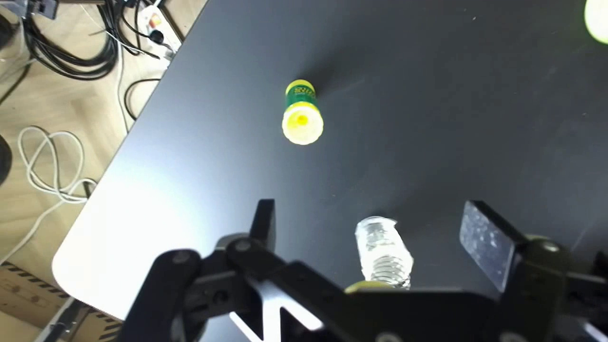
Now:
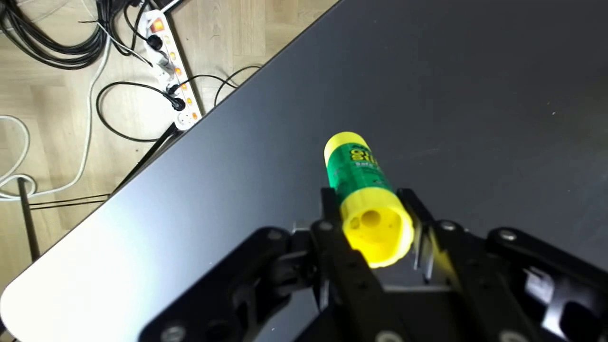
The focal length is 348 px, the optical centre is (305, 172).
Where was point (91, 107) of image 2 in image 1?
[122, 108]
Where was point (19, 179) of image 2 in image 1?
[84, 183]
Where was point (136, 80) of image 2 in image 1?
[152, 76]
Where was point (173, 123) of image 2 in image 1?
hidden
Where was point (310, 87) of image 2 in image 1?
[227, 47]
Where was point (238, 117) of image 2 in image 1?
[176, 88]
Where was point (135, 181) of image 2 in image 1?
[114, 159]
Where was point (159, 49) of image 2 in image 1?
[162, 42]
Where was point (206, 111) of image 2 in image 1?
hidden
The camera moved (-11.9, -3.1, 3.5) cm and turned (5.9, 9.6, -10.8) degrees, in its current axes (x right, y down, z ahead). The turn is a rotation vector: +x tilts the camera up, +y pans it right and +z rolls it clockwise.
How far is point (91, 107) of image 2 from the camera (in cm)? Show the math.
In image 1: (122, 108)
Lens distortion: small
Corrected for the turn = (122, 108) rotated by (-5.9, -9.6, 10.8) degrees = (59, 98)
Disparity in x = 59 − 91 = -32 px
Pixels from centre = 59 − 305 = -246 px
Depth = (focal length × move right − pixels from centre × move ahead) ÷ disparity = (348 × (-11.9) − (-246) × 3.5) ÷ (-32) = (-4141.2 − (-861)) ÷ (-32) = -3280.2 ÷ (-32) = 102.5 cm
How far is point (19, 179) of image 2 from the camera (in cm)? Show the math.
In image 1: (84, 183)
Lens distortion: small
Corrected for the turn = (84, 183) rotated by (-5.9, -9.6, 10.8) degrees = (-10, 169)
Disparity in x = -10 − 19 = -29 px
Pixels from centre = -10 − 305 = -315 px
Depth = (focal length × move right − pixels from centre × move ahead) ÷ disparity = (348 × (-11.9) − (-315) × 3.5) ÷ (-29) = (-4141.2 − (-1102.5)) ÷ (-29) = -3038.7 ÷ (-29) = 104.8 cm
